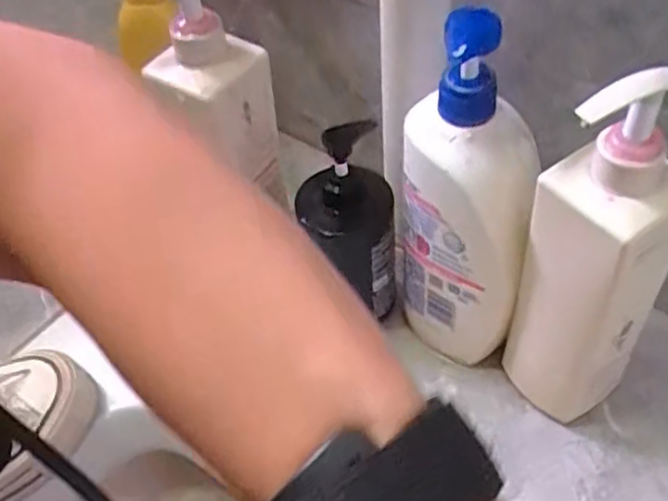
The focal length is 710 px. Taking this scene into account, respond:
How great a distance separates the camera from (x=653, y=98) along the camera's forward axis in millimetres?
347

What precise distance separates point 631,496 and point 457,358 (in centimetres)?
15.7

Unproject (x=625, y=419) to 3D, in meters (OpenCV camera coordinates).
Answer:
(0.221, 0.128, 0.540)

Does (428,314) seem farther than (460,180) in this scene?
Yes

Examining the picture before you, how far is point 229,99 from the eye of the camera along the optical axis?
0.502 metres

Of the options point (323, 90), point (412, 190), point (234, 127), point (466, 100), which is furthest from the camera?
point (323, 90)

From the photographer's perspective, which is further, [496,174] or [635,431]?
[635,431]

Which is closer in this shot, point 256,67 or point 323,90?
point 256,67

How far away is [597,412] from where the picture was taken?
0.546m

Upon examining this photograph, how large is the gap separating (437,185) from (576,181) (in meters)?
0.090

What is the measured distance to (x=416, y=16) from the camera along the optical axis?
484 millimetres

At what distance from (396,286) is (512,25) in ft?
0.749

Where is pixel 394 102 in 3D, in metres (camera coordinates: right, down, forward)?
(0.046, -0.111, 0.538)

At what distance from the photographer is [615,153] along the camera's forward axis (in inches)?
14.91

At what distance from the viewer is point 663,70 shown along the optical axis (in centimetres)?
34.9

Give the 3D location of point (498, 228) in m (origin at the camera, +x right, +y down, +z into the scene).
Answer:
(0.108, -0.014, 0.470)

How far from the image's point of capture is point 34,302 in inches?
25.22

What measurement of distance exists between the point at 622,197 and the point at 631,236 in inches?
0.87

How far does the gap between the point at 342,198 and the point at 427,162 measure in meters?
0.091

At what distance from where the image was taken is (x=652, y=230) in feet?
1.254

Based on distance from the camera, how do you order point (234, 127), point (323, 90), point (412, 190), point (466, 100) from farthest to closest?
1. point (323, 90)
2. point (234, 127)
3. point (412, 190)
4. point (466, 100)

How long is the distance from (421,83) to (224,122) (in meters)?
0.148

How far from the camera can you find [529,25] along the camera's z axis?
512mm
